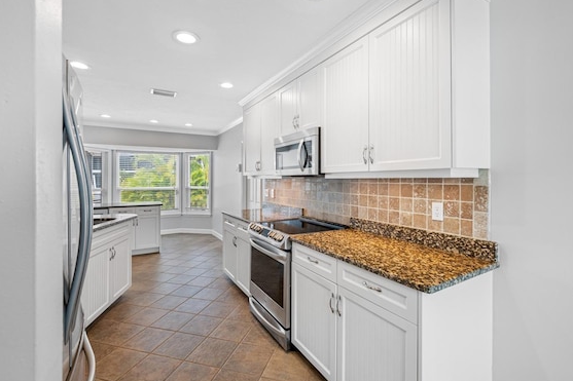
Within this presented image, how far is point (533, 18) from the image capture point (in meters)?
1.32

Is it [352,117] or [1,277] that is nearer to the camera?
[1,277]

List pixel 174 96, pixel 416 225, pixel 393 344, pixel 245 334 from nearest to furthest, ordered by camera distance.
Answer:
pixel 393 344, pixel 416 225, pixel 245 334, pixel 174 96

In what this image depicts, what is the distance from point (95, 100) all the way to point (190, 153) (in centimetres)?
282

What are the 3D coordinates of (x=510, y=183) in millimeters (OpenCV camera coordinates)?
(1180, -40, 1445)

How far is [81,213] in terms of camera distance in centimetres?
81

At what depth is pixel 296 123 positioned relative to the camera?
261cm

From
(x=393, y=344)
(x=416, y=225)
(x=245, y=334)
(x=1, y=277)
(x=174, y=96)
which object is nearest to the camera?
(x=1, y=277)

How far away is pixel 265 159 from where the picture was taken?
328 cm

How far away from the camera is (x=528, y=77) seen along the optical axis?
136 centimetres

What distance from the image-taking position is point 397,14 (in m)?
1.58

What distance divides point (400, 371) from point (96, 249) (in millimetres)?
2570

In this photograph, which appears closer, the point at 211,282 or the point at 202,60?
the point at 202,60

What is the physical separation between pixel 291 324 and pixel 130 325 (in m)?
1.59

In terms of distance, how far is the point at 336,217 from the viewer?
270 cm

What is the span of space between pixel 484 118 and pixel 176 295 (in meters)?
3.41

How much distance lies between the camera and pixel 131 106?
4.25 meters

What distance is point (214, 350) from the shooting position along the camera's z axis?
2282mm

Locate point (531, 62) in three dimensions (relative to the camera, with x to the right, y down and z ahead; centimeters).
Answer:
(122, -64, 134)

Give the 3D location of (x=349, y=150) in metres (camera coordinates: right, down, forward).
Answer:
(0.45, -0.29, 1.99)

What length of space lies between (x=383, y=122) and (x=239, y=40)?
130 cm

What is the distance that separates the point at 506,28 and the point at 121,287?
3.88 m

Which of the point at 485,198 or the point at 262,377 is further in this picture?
the point at 262,377
